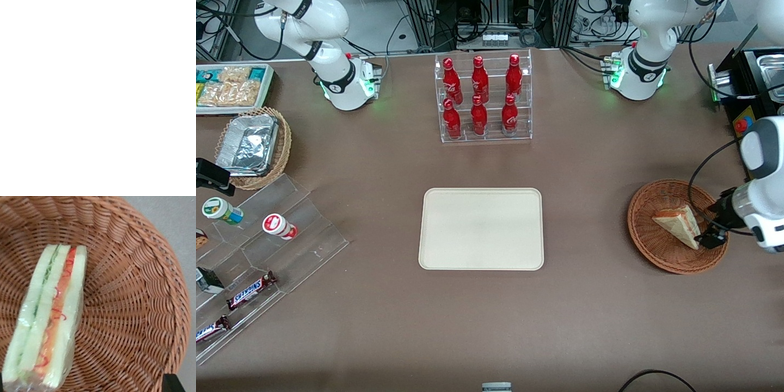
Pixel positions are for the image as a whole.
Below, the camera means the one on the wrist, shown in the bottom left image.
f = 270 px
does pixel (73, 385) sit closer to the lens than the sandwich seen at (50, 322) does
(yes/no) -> No
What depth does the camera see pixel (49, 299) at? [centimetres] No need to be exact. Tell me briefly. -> From where the picture was taken, pixel (49, 299) is about 25 centimeters away.
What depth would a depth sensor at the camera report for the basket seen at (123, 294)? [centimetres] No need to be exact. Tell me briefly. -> The basket seen at (123, 294) appears at a camera distance of 32 centimeters.
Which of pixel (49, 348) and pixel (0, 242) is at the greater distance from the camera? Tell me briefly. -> Of the pair pixel (49, 348) and pixel (0, 242), the one farther out is pixel (0, 242).
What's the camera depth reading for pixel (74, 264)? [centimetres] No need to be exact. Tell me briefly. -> Pixel (74, 264) sits 27 centimeters from the camera.
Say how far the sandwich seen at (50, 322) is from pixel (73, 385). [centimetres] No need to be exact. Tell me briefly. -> Straight-line distance, the sandwich seen at (50, 322) to pixel (73, 385): 14 centimeters.
